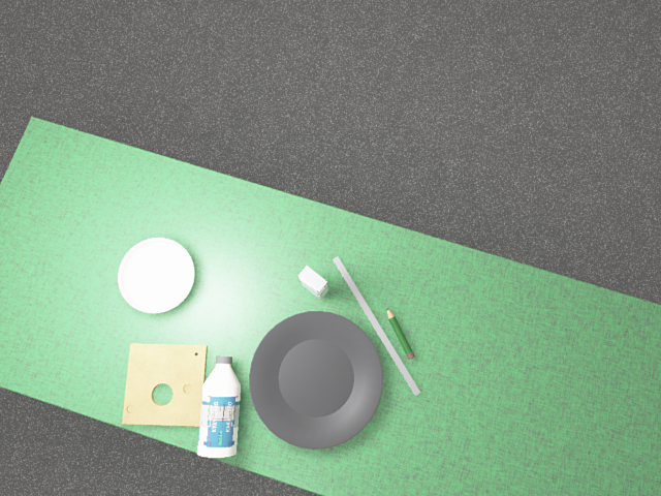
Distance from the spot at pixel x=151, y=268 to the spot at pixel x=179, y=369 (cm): 21
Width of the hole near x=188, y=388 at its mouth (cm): 2
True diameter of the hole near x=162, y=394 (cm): 4
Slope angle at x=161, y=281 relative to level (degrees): 0
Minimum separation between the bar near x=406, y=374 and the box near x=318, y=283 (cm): 4
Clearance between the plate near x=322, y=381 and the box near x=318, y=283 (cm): 2
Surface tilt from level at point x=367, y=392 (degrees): 23
